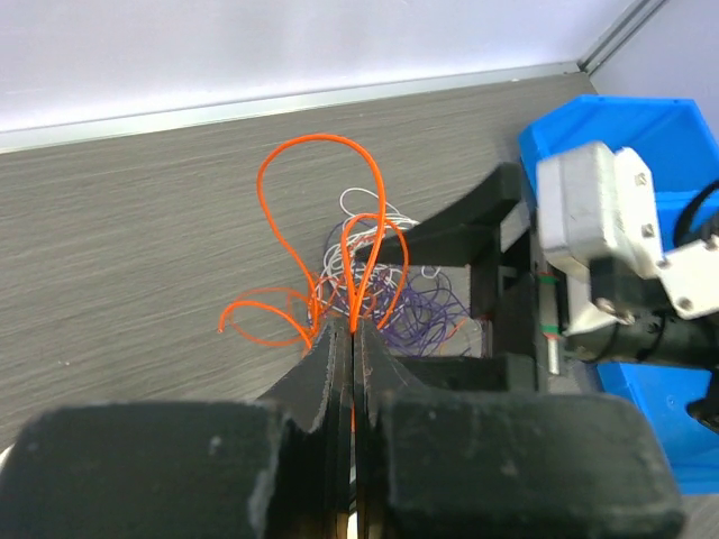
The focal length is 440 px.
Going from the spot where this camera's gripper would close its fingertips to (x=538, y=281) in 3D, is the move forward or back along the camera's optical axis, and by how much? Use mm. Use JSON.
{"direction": "forward", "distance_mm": 49}

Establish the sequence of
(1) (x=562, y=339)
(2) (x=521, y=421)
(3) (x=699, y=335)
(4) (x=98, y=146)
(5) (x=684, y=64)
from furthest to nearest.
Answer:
(5) (x=684, y=64), (4) (x=98, y=146), (3) (x=699, y=335), (1) (x=562, y=339), (2) (x=521, y=421)

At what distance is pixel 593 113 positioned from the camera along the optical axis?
568 millimetres

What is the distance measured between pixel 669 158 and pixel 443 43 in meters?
0.368

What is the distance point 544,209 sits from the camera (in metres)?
0.159

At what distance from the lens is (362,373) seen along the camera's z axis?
0.307ft

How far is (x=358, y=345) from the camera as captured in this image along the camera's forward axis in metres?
0.112

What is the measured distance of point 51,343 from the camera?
1.279ft

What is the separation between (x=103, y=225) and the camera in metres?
0.439

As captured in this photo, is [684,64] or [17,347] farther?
[684,64]

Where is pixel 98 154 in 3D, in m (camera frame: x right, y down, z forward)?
(-0.278, -0.124, 0.462)

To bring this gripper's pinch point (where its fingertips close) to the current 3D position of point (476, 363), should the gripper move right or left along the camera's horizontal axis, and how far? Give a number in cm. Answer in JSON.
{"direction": "right", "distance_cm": 5.7}

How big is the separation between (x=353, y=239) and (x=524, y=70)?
1.486ft

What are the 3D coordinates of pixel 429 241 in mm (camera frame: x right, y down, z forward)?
(41, -18, 261)

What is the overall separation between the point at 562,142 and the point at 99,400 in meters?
0.639

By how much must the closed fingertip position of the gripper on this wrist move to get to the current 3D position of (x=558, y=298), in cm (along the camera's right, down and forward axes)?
(9.3, -0.6, 4.9)

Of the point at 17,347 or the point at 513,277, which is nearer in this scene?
the point at 513,277

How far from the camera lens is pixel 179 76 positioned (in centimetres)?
48.1

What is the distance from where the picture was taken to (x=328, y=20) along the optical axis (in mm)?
489

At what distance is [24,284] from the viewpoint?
40.0cm

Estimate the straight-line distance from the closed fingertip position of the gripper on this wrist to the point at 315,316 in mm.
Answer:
315

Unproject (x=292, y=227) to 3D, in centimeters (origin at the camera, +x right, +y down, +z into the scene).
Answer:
(-7.6, -5.0, 49.5)

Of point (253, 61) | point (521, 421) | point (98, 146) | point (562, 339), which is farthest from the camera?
point (253, 61)

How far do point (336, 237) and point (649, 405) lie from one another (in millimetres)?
438

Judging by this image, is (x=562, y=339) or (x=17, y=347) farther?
(x=17, y=347)

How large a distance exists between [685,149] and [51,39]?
30.14 inches

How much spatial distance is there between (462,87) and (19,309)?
609mm
